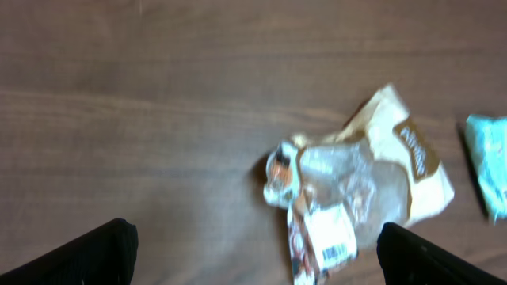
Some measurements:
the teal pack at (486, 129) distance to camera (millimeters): 309
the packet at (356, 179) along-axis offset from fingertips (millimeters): 137
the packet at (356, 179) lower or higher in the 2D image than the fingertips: higher
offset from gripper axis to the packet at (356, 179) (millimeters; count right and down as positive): (100, 69)
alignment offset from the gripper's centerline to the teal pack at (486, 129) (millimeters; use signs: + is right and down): (282, 49)
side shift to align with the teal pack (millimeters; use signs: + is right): 282
